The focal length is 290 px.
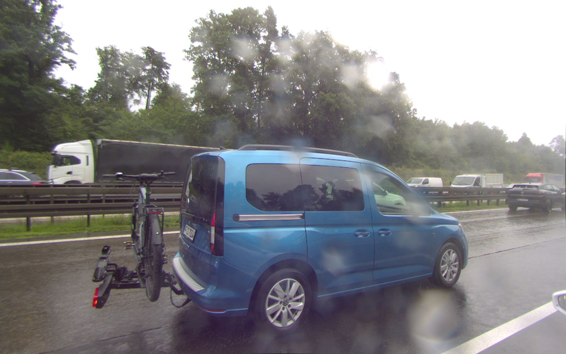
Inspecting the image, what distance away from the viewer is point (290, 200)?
2915mm

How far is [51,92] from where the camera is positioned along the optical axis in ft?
104

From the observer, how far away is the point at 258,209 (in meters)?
2.65

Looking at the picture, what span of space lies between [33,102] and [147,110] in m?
14.5

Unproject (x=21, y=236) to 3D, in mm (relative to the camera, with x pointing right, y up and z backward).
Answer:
(-6439, -1343, -7072)

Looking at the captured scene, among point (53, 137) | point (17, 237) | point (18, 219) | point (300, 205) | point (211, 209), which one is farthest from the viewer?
point (53, 137)

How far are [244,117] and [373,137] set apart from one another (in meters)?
30.1

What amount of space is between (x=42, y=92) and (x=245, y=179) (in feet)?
130

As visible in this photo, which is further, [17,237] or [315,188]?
[17,237]

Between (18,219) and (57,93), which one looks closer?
(18,219)

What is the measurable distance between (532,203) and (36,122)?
4959 centimetres

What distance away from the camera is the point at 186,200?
2.44m

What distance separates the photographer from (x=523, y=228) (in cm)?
1600

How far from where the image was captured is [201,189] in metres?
2.50

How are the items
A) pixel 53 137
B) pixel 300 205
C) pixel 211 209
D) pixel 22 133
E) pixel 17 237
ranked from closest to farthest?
pixel 211 209, pixel 300 205, pixel 17 237, pixel 22 133, pixel 53 137

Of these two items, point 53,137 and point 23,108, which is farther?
point 53,137

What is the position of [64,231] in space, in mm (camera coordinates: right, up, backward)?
(-5761, -1301, -7578)

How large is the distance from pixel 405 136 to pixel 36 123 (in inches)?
2631

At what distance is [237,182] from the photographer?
277 centimetres

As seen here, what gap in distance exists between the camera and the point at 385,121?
219ft

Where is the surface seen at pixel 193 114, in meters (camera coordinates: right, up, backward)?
(-13.07, 8.88, -41.40)

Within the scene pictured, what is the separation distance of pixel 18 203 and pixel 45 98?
3225cm

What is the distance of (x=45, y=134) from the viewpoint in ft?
126
